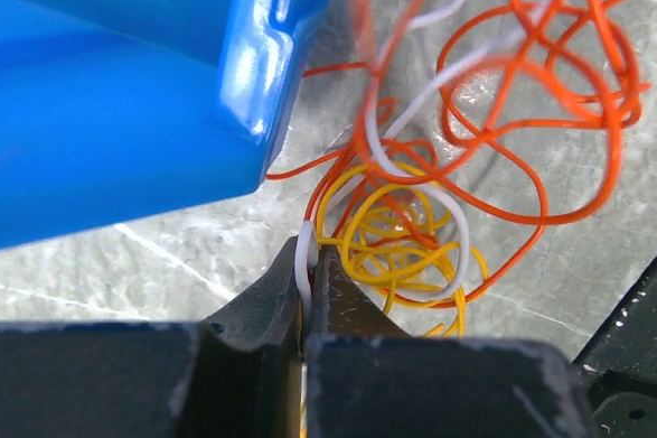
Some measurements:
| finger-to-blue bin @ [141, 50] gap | 3.4 in |
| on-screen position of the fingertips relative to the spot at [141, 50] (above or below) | below |
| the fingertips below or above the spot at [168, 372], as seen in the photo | above |
